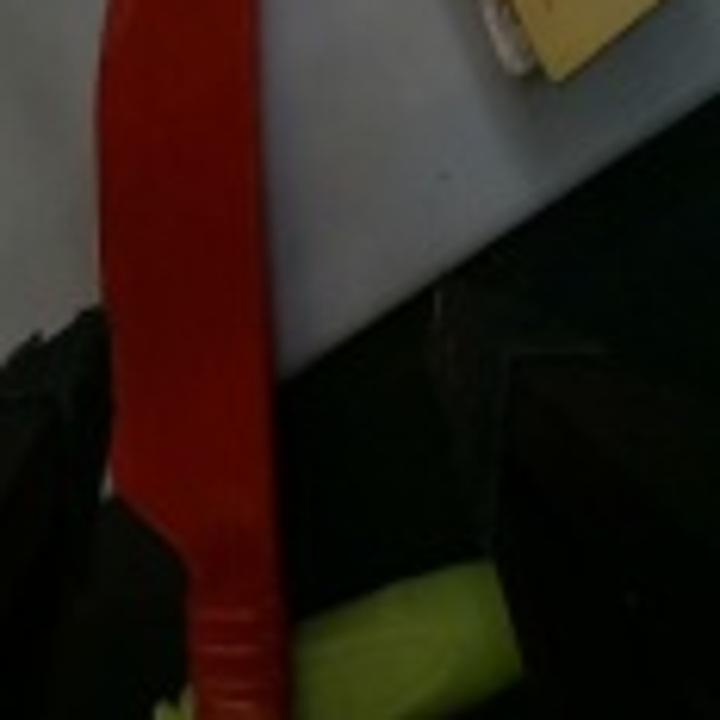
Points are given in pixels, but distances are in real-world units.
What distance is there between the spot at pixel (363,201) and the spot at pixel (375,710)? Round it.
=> 0.07 metres
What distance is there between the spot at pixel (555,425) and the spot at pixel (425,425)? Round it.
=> 0.09 metres
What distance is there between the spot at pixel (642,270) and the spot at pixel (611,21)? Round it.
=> 0.04 metres
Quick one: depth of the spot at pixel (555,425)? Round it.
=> 0.11 metres
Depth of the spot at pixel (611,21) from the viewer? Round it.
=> 0.15 metres
